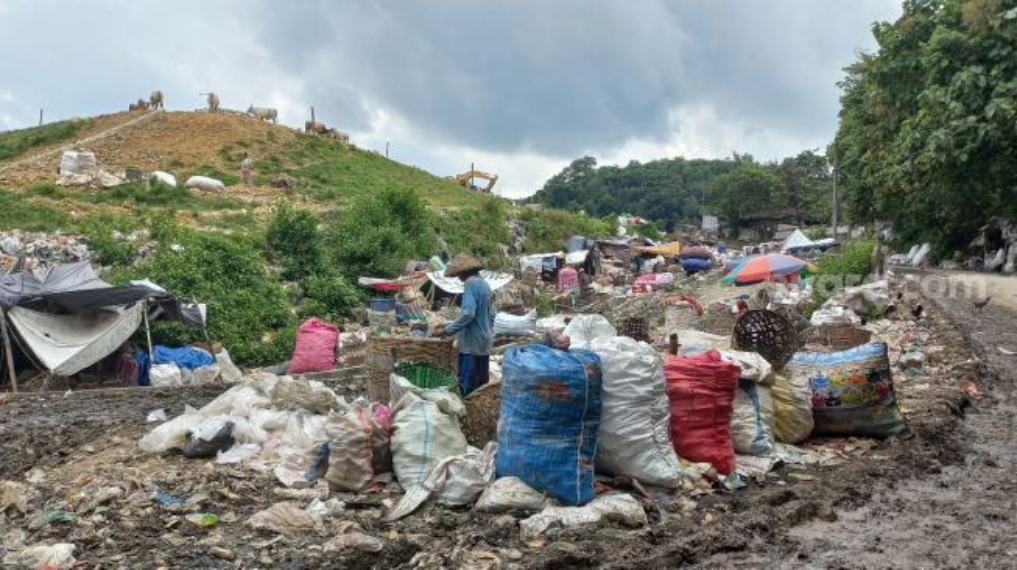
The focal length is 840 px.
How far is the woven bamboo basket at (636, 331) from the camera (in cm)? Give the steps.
Edge pixels: (619, 329), (649, 329)
Physical size ≈ 34.0 cm
Apparent size = 649 - 619 = 30 px
Distance from the camera = focal length · physical size / apparent size = 840 · 34.0 / 30 = 952.0 cm
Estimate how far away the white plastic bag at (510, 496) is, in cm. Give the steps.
Edge pixels: (476, 500), (547, 500)
Physical size ≈ 36.3 cm
Apparent size = 547 - 476 = 71 px
Distance from the camera = focal length · physical size / apparent size = 840 · 36.3 / 71 = 429.5 cm
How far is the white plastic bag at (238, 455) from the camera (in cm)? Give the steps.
Edge pixels: (215, 461), (261, 447)
Physical size ≈ 30.1 cm
Apparent size = √((261 - 215)² + (461 - 447)²) = 48 px
Distance from the camera = focal length · physical size / apparent size = 840 · 30.1 / 48 = 526.8 cm
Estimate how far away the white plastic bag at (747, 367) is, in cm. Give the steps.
Edge pixels: (721, 357), (773, 371)
Physical size ≈ 35.7 cm
Apparent size = √((773 - 721)² + (371 - 357)²) = 54 px
Distance from the camera = focal length · physical size / apparent size = 840 · 35.7 / 54 = 555.3 cm
